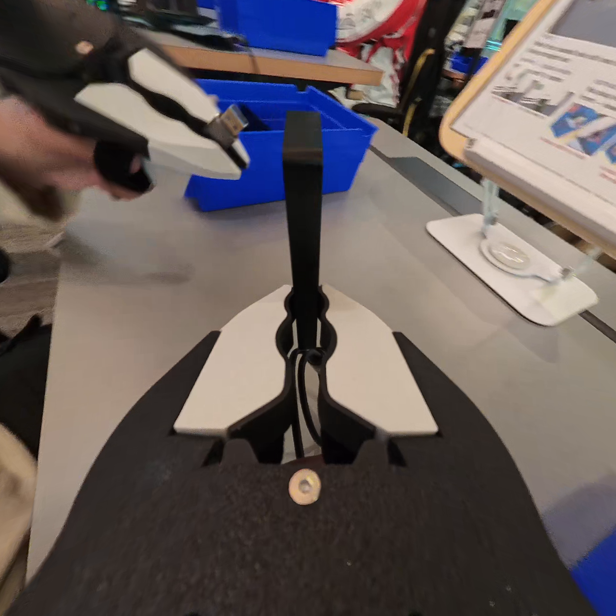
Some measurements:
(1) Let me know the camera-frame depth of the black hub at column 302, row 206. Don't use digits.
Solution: seven centimetres
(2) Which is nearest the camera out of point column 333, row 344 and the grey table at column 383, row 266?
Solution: point column 333, row 344
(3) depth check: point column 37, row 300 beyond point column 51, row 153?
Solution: yep
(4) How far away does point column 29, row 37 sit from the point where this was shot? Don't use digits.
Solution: fourteen centimetres
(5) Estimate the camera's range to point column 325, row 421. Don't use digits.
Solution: seven centimetres
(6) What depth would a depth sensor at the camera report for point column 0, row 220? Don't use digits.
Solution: twenty-four centimetres
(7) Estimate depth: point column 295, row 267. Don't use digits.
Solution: nine centimetres
